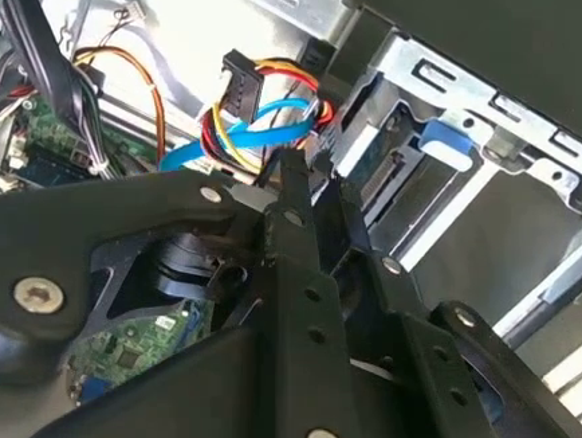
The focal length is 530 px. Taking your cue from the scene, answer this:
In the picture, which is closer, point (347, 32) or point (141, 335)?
point (347, 32)

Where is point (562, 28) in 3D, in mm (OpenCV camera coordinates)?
(67, -47, 133)

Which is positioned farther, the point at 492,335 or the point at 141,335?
the point at 141,335

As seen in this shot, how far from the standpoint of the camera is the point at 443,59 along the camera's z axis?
142mm

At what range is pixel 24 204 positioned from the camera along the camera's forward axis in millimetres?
81

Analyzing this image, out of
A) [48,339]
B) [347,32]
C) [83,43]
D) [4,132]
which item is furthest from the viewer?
[4,132]

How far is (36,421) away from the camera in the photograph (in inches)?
2.49

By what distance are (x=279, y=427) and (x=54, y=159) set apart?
309mm

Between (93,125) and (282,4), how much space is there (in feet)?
0.471

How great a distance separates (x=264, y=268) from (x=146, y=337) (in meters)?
0.346

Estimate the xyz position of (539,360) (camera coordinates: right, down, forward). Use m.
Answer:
(0.091, 0.052, 0.196)

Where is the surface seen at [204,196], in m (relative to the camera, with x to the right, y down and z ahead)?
(-0.018, -0.005, 0.111)

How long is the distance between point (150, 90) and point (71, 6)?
0.067 meters

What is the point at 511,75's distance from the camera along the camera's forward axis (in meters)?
0.140

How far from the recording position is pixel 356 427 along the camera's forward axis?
0.226 feet

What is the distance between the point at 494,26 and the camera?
0.437 feet

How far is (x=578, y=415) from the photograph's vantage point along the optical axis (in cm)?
48.2

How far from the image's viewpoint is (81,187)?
92 millimetres

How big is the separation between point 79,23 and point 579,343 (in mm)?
248

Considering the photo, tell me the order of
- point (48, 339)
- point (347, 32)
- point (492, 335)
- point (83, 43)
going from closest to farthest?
point (48, 339)
point (492, 335)
point (347, 32)
point (83, 43)

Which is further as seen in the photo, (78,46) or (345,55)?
(78,46)

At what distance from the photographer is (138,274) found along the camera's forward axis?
104 millimetres
